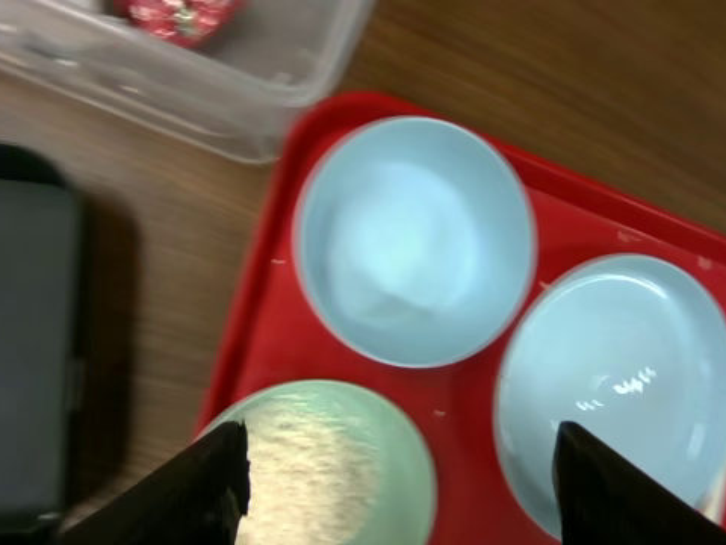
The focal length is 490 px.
Q: Please report the left/right offset of the red tray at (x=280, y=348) from the gripper. (Unit: cm) No need to be exact. Tell me briefly.
A: Looks like 7 cm left.
Q: how far r the fingers from the white-blue bowl at (x=415, y=226)
(Unit: cm) No need to be exact. Tell me briefly.
A: approx 19 cm
